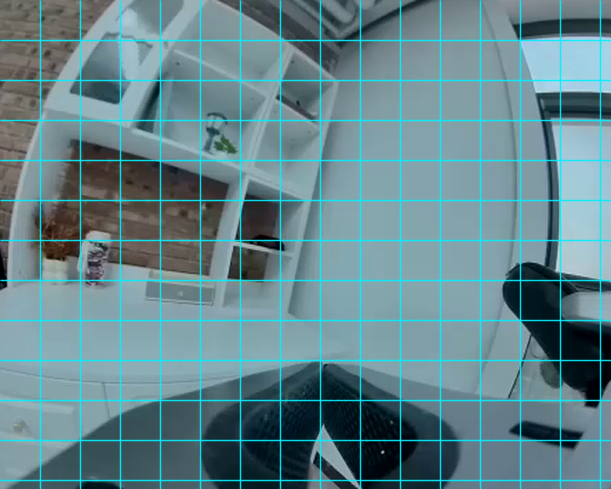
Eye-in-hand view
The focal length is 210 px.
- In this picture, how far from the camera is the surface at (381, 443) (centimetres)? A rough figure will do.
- around 5 cm
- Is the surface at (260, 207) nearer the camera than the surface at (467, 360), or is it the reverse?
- the surface at (467, 360)
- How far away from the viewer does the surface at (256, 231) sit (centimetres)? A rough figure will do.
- around 111 cm
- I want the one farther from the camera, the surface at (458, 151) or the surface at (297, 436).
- the surface at (458, 151)
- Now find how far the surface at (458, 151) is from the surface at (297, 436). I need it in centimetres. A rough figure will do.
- around 89 cm
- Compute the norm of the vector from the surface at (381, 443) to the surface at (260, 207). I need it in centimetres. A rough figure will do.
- around 113 cm
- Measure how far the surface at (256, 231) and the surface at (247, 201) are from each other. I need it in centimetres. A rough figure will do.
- around 16 cm
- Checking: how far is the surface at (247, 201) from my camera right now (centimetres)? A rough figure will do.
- around 107 cm
